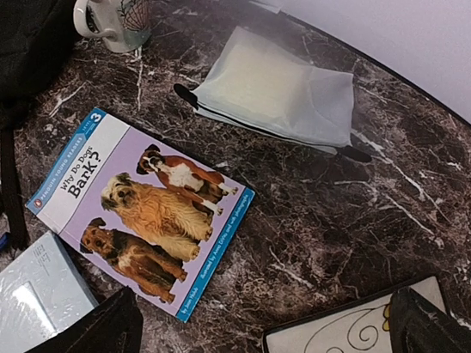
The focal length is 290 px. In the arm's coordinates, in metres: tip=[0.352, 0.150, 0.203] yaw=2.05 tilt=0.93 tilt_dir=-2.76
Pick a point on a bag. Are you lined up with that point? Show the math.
Bag: at (37, 39)
Where the gripper would land, going straight down: (241, 304)
Gap right in the picture ≈ -0.290 m
Gap up in the picture ≈ 0.278 m
Picture right, in the arm's axes = (cos(yaw), sin(yaw)) = (cos(2.05), sin(2.05)) = (-0.461, 0.887)
Picture up, in the arm's axes = (-sin(yaw), cos(yaw)) = (-0.887, -0.461)
Move = gap right · picture right + gap up · picture up = -0.290 · (-0.461, 0.887) + 0.278 · (-0.887, -0.461) = (-0.113, -0.385) m
Goal = tip + move = (0.352, 0.150) + (-0.113, -0.385) = (0.239, -0.235) m
Length of the move = √((-0.113)² + (-0.385)²) = 0.401 m
Lined up (within 0.02 m)? 0.401 ≥ 0.02, so no
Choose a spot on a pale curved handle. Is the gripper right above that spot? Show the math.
Pale curved handle: at (79, 13)
Where the gripper would land, going straight down: (241, 304)
Gap right in the picture ≈ -0.204 m
Gap up in the picture ≈ 0.273 m
Picture right, in the arm's axes = (cos(yaw), sin(yaw)) = (cos(2.05), sin(2.05)) = (-0.461, 0.887)
Picture up, in the arm's axes = (-sin(yaw), cos(yaw)) = (-0.887, -0.461)
Move = gap right · picture right + gap up · picture up = -0.204 · (-0.461, 0.887) + 0.273 · (-0.887, -0.461) = (-0.148, -0.307) m
Goal = tip + move = (0.352, 0.150) + (-0.148, -0.307) = (0.204, -0.157) m
Length of the move = √((-0.148)² + (-0.307)²) = 0.341 m
Lined up (within 0.02 m)? 0.341 ≥ 0.02, so no
